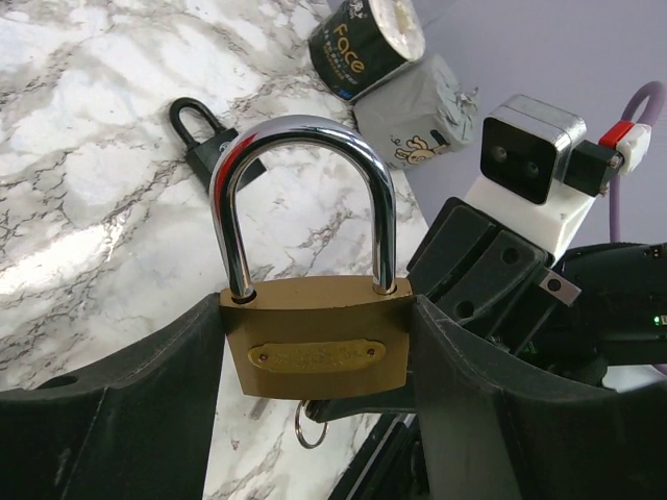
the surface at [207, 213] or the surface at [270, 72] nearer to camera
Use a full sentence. From the camera's viewpoint, the closer of the surface at [207, 213] and the surface at [270, 72] is the surface at [207, 213].
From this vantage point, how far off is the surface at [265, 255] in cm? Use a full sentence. In this image, the depth of the surface at [265, 255] is roughly 38.0 cm.
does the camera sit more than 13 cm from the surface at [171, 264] Yes
